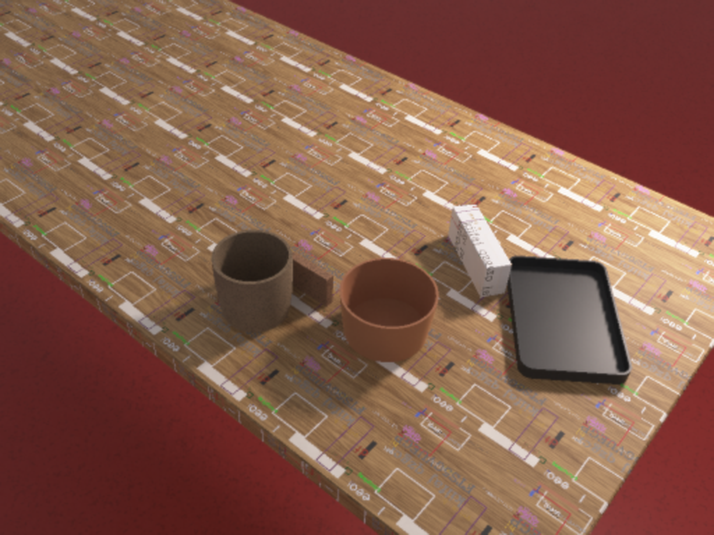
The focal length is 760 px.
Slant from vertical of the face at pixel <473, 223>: 89 degrees
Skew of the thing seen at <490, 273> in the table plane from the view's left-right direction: 75 degrees
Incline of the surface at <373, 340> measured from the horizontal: 84 degrees
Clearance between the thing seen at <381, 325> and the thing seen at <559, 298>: 10.9 centimetres
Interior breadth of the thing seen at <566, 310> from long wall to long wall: 13.0 centimetres
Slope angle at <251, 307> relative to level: 87 degrees
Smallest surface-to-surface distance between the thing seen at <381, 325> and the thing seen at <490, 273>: 8.5 centimetres
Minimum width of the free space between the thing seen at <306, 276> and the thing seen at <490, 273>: 19.7 centimetres
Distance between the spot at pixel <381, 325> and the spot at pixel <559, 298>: 25.0 centimetres
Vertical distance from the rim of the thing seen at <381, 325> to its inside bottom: 6.5 centimetres
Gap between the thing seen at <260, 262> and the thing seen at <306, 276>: 1.2 centimetres
